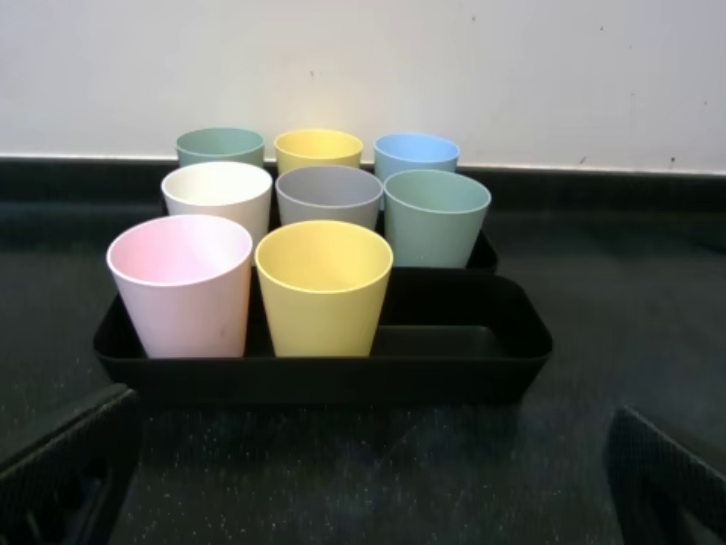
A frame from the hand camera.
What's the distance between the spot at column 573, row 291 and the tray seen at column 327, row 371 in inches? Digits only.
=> 9.8
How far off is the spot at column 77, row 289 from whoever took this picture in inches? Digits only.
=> 14.6
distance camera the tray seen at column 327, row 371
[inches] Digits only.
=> 10.6
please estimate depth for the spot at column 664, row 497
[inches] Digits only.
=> 3.1
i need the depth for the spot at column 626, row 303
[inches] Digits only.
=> 16.0
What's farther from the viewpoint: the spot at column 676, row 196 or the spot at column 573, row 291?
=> spot at column 676, row 196
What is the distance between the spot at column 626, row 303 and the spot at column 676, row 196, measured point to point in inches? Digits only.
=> 7.9
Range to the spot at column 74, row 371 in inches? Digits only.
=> 11.8
